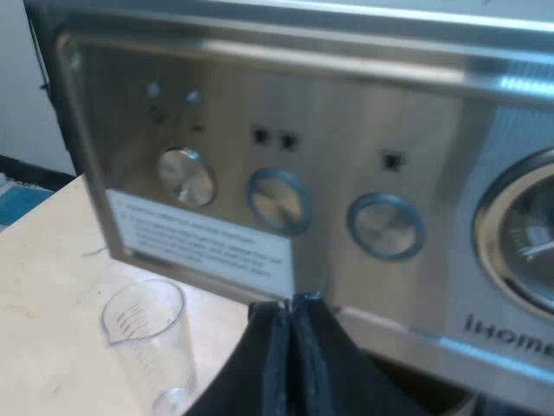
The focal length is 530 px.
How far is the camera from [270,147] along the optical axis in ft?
0.447

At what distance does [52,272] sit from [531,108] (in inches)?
20.85

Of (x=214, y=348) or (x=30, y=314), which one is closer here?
(x=214, y=348)

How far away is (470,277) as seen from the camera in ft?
0.426

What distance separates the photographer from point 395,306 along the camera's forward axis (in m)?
0.147

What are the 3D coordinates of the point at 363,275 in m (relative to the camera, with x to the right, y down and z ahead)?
(0.022, 0.016, 0.146)

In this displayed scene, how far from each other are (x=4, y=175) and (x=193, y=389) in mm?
2223

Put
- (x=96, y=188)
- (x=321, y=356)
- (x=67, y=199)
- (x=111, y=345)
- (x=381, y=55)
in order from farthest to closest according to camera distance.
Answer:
1. (x=67, y=199)
2. (x=111, y=345)
3. (x=96, y=188)
4. (x=381, y=55)
5. (x=321, y=356)

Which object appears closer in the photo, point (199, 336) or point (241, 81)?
point (241, 81)

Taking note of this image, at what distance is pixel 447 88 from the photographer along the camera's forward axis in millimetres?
107

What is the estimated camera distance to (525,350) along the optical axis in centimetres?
13.5

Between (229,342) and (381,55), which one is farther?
(229,342)

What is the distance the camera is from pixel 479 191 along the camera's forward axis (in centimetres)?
11.6

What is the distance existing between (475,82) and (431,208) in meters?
0.031

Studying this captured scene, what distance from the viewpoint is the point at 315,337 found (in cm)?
9.5

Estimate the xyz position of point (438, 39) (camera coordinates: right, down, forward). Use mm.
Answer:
(30, -35, 105)

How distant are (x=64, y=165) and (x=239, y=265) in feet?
6.874

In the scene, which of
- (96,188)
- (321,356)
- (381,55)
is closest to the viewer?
(321,356)

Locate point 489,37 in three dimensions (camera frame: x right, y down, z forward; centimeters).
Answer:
(3.9, -3.4, 10.1)

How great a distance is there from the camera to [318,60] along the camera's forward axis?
0.117m

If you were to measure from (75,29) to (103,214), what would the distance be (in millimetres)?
67

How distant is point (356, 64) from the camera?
0.114m

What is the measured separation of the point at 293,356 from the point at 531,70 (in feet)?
0.232
